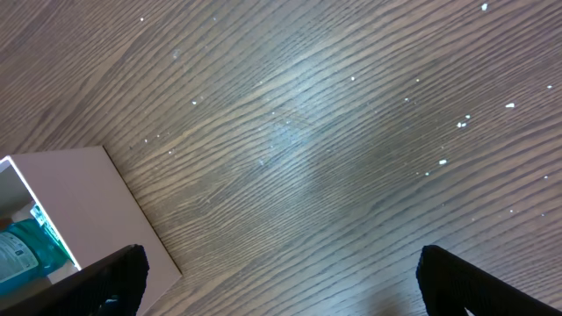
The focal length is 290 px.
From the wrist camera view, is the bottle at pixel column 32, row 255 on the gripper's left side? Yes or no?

yes

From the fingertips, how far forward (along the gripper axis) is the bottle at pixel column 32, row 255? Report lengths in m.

0.178 m

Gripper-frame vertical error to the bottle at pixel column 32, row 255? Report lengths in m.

0.171 m down

